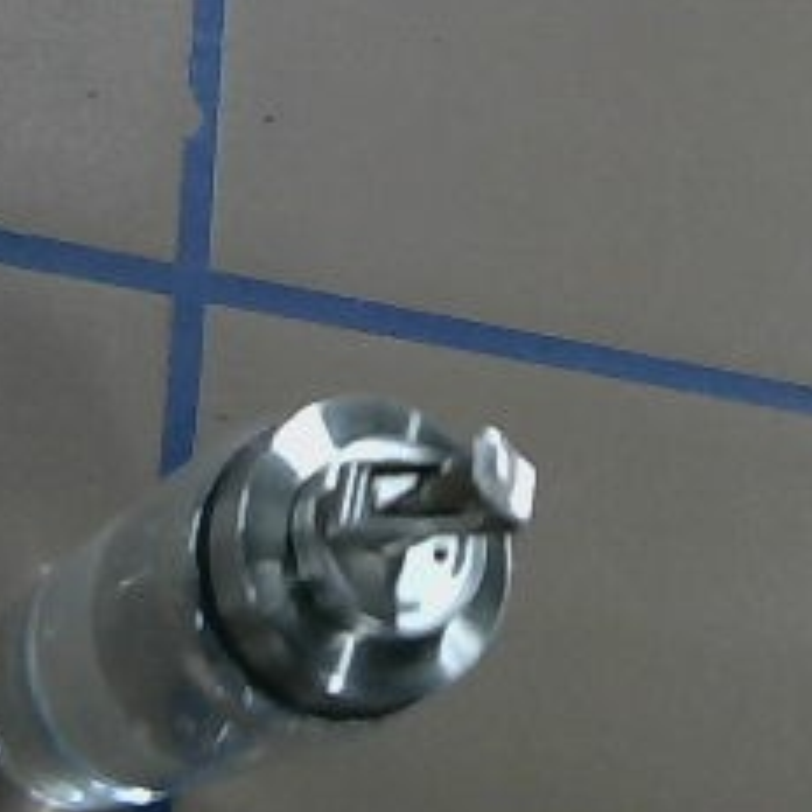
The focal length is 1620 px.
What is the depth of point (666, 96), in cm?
56.9
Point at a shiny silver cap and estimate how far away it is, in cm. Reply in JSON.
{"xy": [355, 533], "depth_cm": 25.8}
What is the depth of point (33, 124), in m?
0.452
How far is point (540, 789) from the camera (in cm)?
45.0
